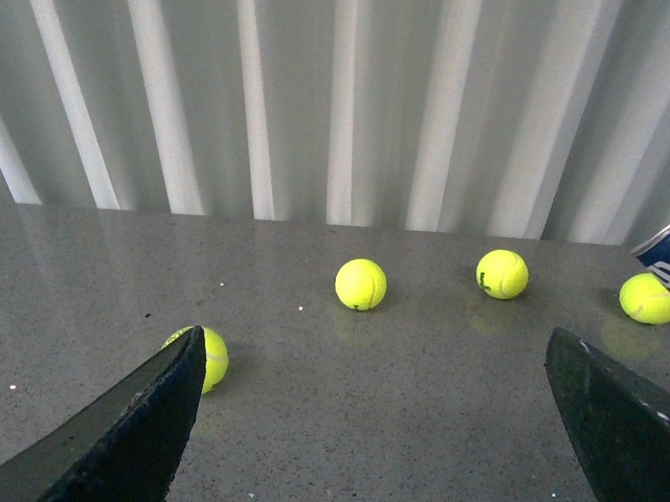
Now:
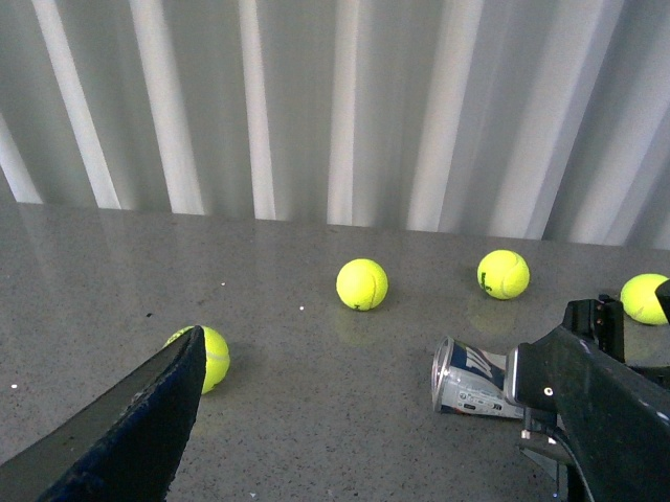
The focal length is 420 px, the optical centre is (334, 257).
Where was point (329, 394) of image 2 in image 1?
[327, 395]
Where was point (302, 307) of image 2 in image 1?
[300, 308]
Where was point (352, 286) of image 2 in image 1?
[351, 286]
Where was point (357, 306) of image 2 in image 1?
[356, 307]
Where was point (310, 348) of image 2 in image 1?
[309, 349]
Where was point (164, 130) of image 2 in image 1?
[163, 130]
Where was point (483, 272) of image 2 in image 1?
[482, 272]
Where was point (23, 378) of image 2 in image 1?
[21, 379]
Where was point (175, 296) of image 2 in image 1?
[174, 297]
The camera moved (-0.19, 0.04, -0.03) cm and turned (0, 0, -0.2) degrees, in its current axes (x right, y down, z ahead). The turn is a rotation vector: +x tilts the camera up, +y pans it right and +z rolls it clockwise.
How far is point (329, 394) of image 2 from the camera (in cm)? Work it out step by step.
In image 1: (327, 395)
Lens distortion: small
Corrected for the turn = (327, 395) rotated by (0, 0, 0.2) degrees = (327, 395)
Parallax in x = 327 − 329 = -2 px, too small to triangulate
Estimated depth ≈ 43.7 cm
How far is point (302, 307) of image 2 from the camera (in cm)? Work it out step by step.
In image 1: (300, 308)
Lens distortion: small
Corrected for the turn = (300, 308) rotated by (0, 0, 0.2) degrees = (300, 308)
Parallax in x = 300 − 302 = -2 px, too small to triangulate
Estimated depth ≈ 56.0 cm
